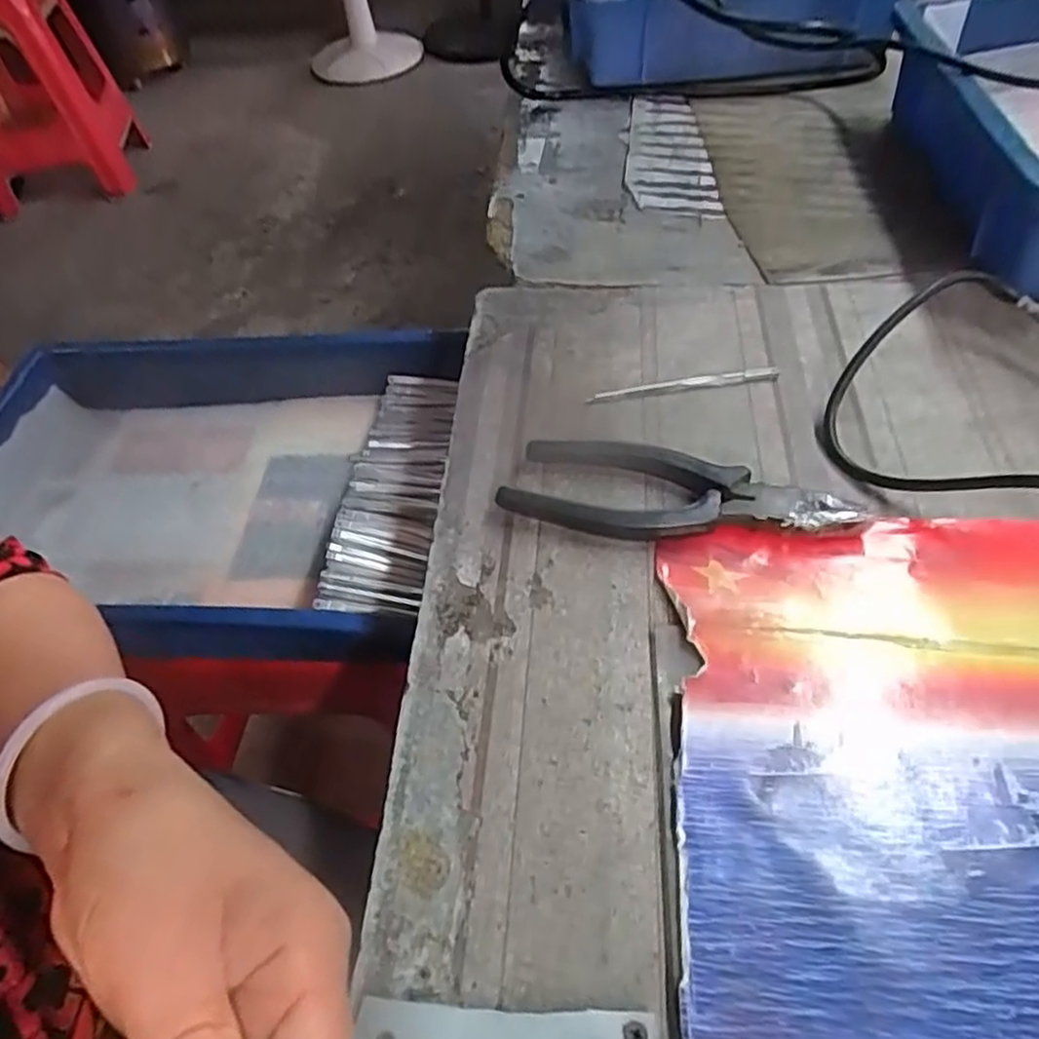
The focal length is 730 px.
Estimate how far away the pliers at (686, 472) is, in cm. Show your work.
Edge pixels: (504, 486), (852, 527)
True size across the view ~ 16.8 cm
Size in the image = sqrt((852 - 504)**2 + (527 - 486)**2) = 350 px
Distance from the camera = focal length * true size / size in the image = 730 * 16.8 / 350 = 35.0 cm
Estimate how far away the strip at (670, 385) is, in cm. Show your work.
Edge pixels: (589, 398), (778, 372)
True size across the view ~ 10.8 cm
Size in the image = sqrt((778 - 589)**2 + (398 - 372)**2) = 191 px
Distance from the camera = focal length * true size / size in the image = 730 * 10.8 / 191 = 41.3 cm
